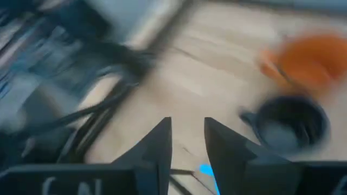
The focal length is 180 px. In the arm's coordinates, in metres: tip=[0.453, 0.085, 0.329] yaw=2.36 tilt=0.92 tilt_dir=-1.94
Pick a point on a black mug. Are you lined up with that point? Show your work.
Black mug: pixel (290, 127)
Going straight down, the gripper lands at: (250, 166)
Gap right in the image ≈ 0.085 m
Gap up in the image ≈ 0.053 m
Image right, in the arm's axes = (cos(yaw), sin(yaw)) = (cos(2.36), sin(2.36)) = (-0.710, 0.704)
Image up, in the arm's axes = (-sin(yaw), cos(yaw)) = (-0.704, -0.710)
Move = gap right × image right + gap up × image up = 0.085 × (-0.710, 0.704) + 0.053 × (-0.704, -0.710) = (-0.098, 0.022) m
Target = tip + move = (0.453, 0.085) + (-0.098, 0.022) = (0.355, 0.107) m
Length of the move = √((-0.098)² + 0.022²) = 0.100 m
Lined up (within 0.02 m)? 0.100 ≥ 0.02, so no
